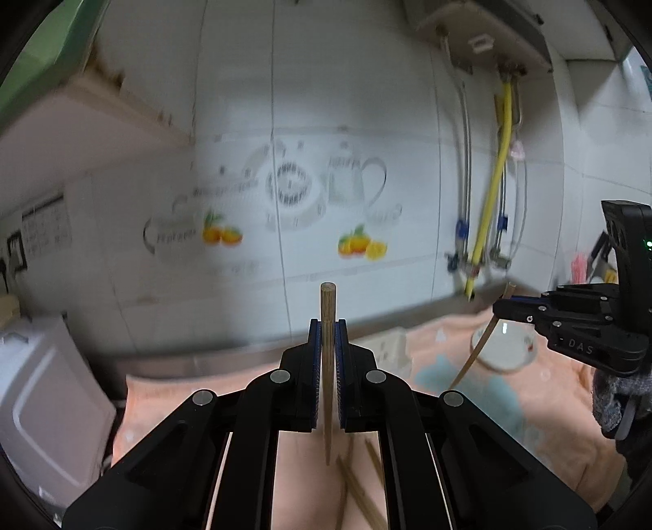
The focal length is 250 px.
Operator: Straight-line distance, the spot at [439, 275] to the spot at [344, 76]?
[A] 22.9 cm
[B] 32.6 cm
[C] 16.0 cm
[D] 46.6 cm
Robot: D
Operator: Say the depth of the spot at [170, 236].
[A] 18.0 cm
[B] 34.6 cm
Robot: B
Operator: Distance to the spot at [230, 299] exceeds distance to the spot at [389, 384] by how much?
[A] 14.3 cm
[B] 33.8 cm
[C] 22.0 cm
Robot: B
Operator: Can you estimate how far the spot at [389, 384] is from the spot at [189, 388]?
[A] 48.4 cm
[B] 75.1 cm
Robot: A
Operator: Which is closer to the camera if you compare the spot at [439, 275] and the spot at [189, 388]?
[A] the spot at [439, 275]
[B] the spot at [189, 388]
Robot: B
